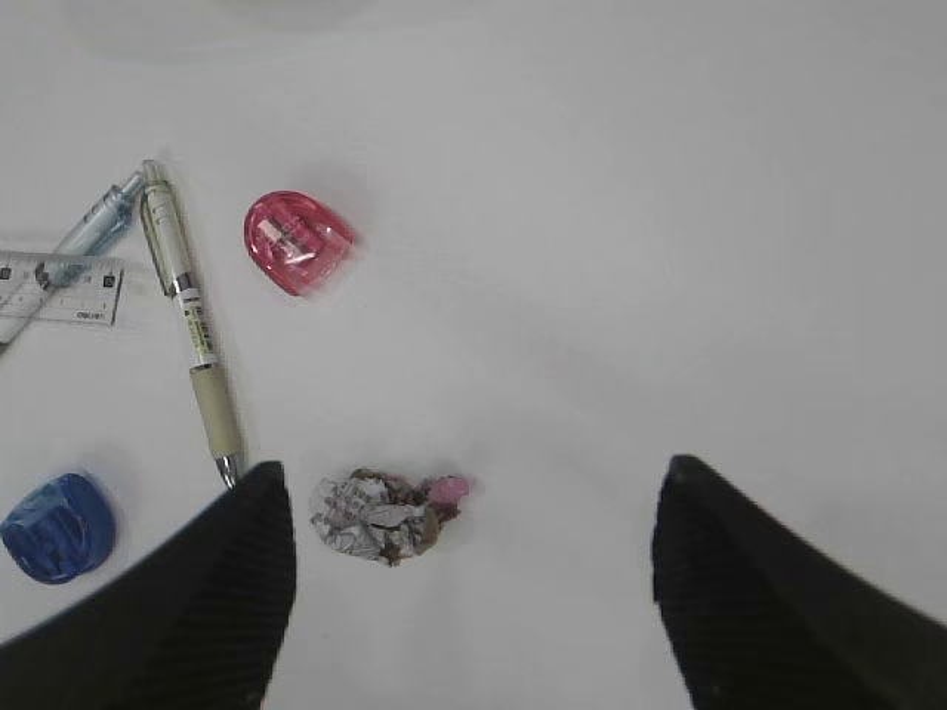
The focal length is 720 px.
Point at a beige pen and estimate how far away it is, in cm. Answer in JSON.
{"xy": [163, 221], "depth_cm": 31.5}
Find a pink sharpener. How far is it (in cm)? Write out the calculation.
Position in the image: (298, 240)
Endpoints: (257, 200), (330, 272)
Size in the image = sqrt((330 - 257)**2 + (272 - 200)**2) = 103 px
Real size ~ 4.2 cm
Distance from the camera = focal length * real size / size in the image = 720 * 4.2 / 103 = 29.4 cm
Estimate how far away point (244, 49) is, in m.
0.328
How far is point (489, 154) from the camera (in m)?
0.315
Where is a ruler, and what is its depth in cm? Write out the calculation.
Position in the image: (45, 287)
Endpoints: (57, 320), (62, 255)
Size in the image = sqrt((62 - 57)**2 + (320 - 255)**2) = 65 px
Real size ~ 2.9 cm
Distance from the camera = focal length * real size / size in the image = 720 * 2.9 / 65 = 32.1 cm
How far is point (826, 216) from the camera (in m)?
0.301
